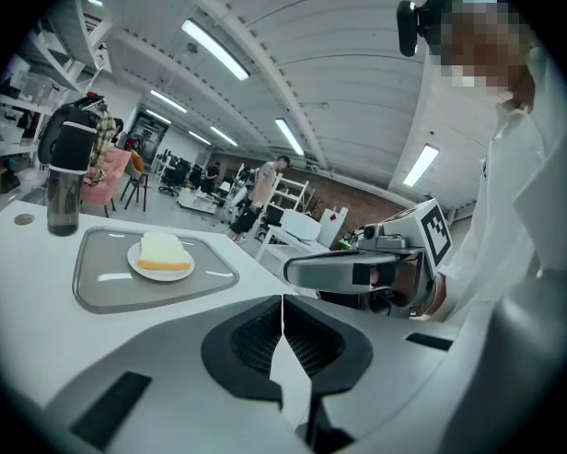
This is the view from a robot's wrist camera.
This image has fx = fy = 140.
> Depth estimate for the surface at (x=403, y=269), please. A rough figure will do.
Approx. 0.1 metres
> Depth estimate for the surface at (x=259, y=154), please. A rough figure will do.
Approx. 4.8 metres
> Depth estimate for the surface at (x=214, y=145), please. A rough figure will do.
Approx. 4.9 metres
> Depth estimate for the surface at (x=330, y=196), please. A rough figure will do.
Approx. 3.9 metres
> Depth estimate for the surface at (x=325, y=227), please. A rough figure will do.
Approx. 3.3 metres
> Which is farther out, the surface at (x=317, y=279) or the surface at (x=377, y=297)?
The surface at (x=377, y=297)
